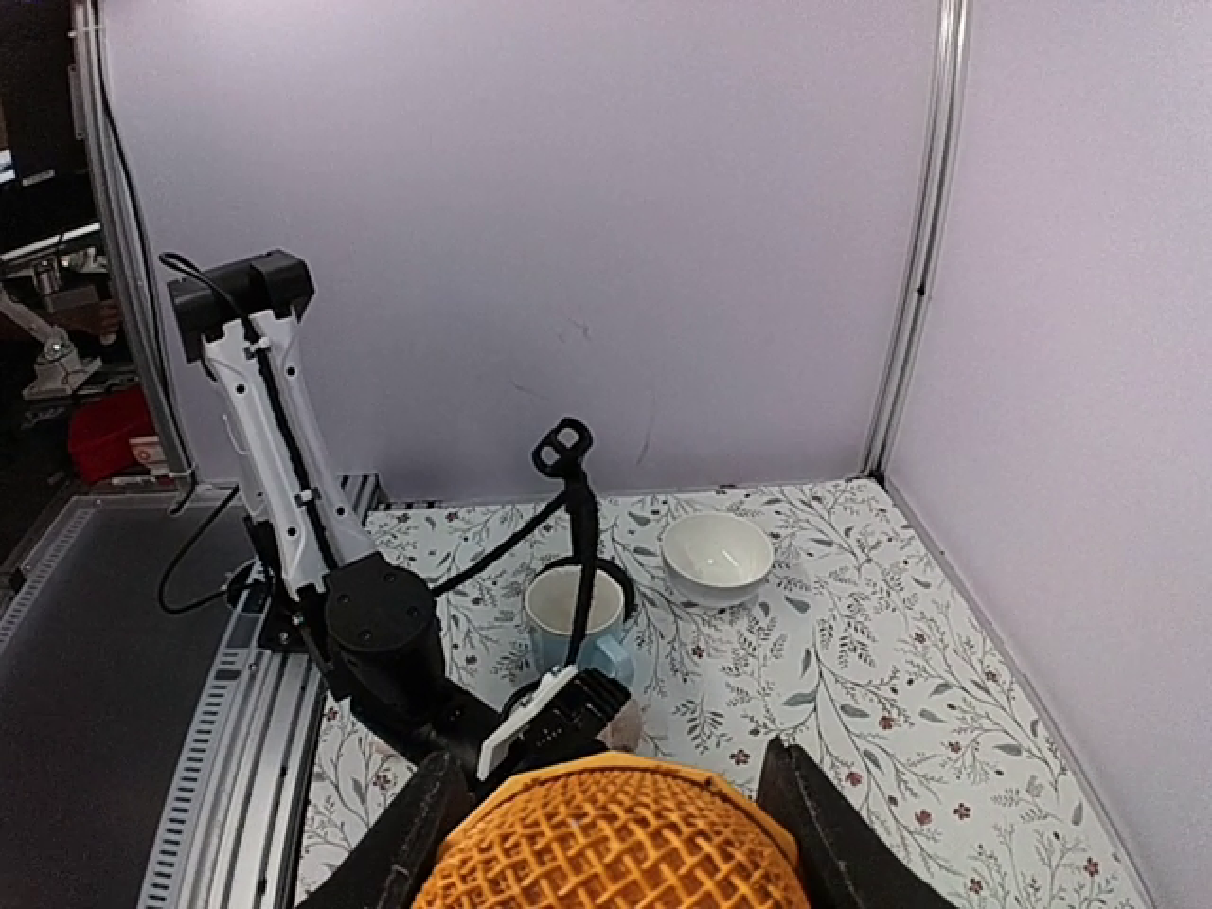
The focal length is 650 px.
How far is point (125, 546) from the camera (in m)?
0.707
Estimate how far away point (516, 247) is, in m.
0.723
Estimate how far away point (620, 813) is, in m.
0.074
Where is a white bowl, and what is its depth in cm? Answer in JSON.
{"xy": [716, 553], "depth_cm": 69.5}
